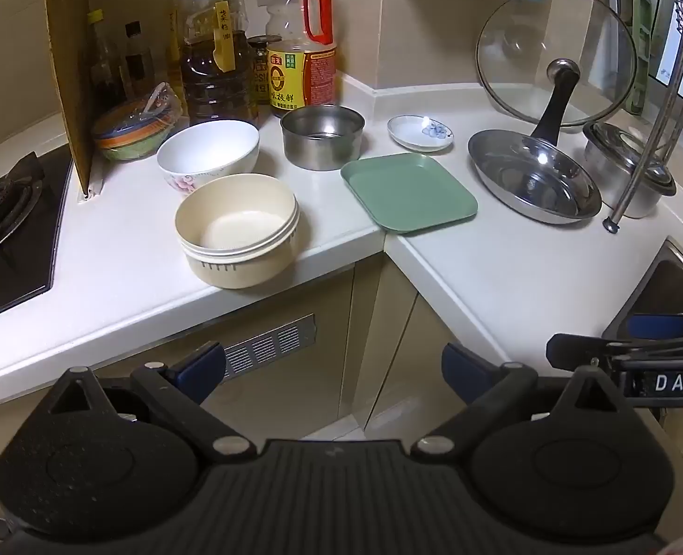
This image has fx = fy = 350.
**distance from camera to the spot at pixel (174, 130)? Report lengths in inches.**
19.9 in.

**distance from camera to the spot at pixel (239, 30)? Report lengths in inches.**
14.9 in.

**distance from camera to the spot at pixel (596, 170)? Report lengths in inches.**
16.7 in.

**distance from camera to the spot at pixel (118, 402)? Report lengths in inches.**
3.2 in.

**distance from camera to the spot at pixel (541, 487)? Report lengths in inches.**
1.7 in.

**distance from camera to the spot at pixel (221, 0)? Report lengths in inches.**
12.8 in.

